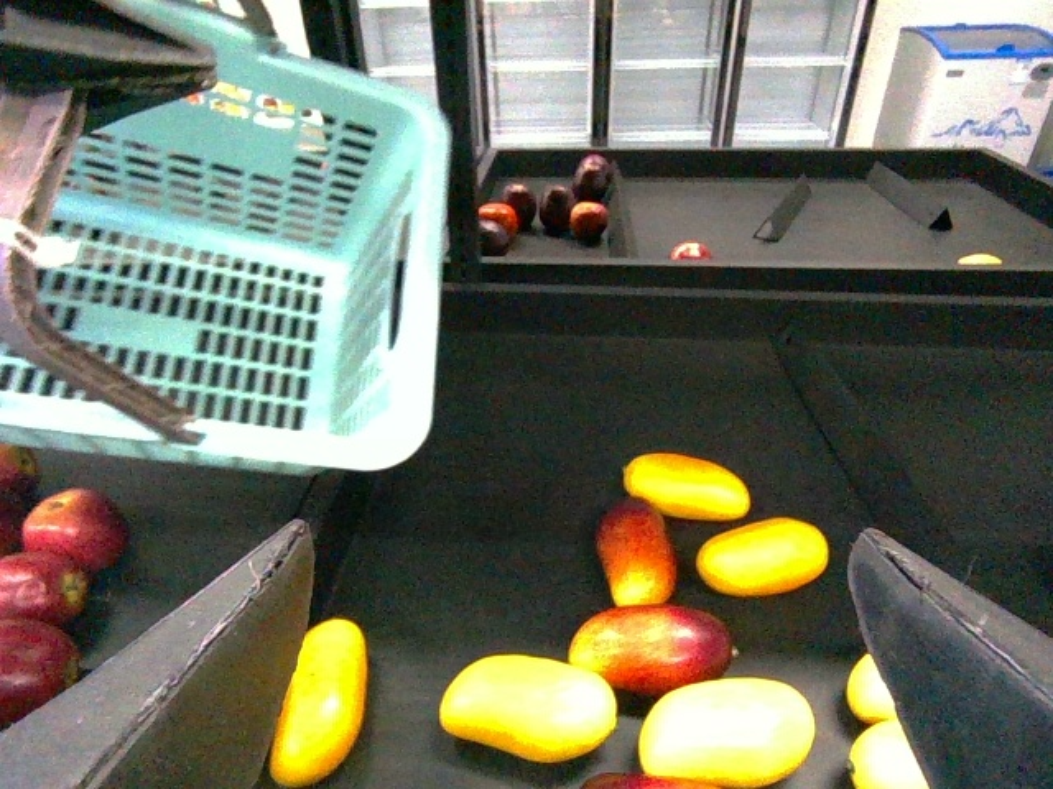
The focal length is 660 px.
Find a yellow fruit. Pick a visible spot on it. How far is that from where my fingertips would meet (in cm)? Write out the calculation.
Where the fingertips would meet: pixel (578, 549), depth: about 10.0 cm
Yellow fruit: pixel (736, 732), depth: about 42.8 cm
Forward = object depth - fingertip depth = 42.8 - 10.0 = 32.8 cm
Right of the fingertips: about 13.0 cm
Down from the fingertips: about 19.5 cm
Straight-line distance = sqrt(forward^2 + right^2 + down^2) = sqrt(32.8^2 + 13.0^2 + 19.5^2) = 40.3 cm
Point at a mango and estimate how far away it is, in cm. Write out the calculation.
Location: (547, 710)
Opposite edges: (452, 681), (610, 732)
Size in the image = sqrt((610 - 452)^2 + (732 - 681)^2) = 166 px
True size: about 11.6 cm
Depth = focal length * true size / size in the image = 660 * 11.6 / 166 = 46.1 cm
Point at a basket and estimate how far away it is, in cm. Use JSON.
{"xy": [254, 222], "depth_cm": 58.4}
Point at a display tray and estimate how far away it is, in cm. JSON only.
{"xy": [505, 574], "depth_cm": 60.2}
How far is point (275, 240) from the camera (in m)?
0.596
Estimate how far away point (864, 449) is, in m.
0.720
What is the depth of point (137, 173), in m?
0.545
